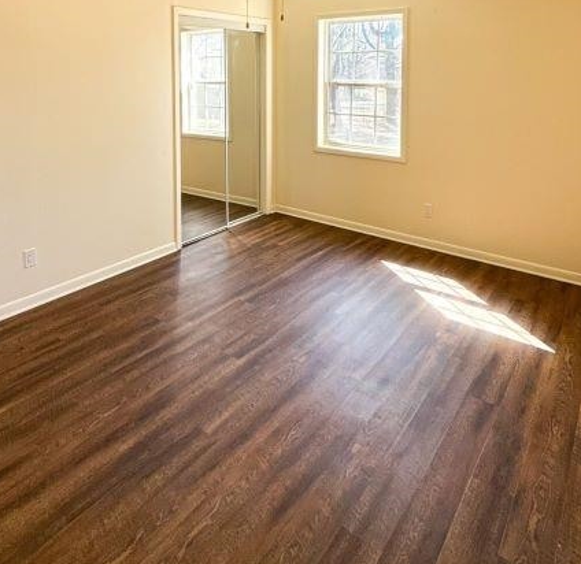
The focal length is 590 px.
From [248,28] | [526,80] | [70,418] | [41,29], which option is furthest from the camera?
[248,28]

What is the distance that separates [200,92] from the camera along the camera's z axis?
6.95 m

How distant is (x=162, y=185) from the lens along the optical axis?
17.6ft

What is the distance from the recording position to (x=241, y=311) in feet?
14.0

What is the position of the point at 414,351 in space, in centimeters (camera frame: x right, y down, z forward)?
(77, 42, 370)

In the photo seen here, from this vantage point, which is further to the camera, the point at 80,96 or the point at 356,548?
the point at 80,96

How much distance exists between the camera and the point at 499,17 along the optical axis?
15.8ft

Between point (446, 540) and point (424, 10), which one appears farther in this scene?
point (424, 10)

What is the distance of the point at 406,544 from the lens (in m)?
2.19

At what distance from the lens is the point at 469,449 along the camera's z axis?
2.74 metres

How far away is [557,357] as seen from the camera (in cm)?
363

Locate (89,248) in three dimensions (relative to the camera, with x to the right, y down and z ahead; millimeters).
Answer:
(-1623, -274, 4732)

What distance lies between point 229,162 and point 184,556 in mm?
5534

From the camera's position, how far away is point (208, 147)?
723 centimetres

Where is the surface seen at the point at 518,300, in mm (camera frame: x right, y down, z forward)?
(1739, 136, 4560)

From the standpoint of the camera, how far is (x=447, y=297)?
15.1 ft

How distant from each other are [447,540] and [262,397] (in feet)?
4.02

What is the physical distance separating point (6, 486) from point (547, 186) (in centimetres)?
439

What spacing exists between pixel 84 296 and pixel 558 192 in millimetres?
3870

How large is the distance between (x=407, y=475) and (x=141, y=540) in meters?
1.11

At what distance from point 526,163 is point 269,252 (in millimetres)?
2389

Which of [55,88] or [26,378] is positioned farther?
[55,88]

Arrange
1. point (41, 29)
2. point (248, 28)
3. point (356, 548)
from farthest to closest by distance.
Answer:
point (248, 28) > point (41, 29) > point (356, 548)
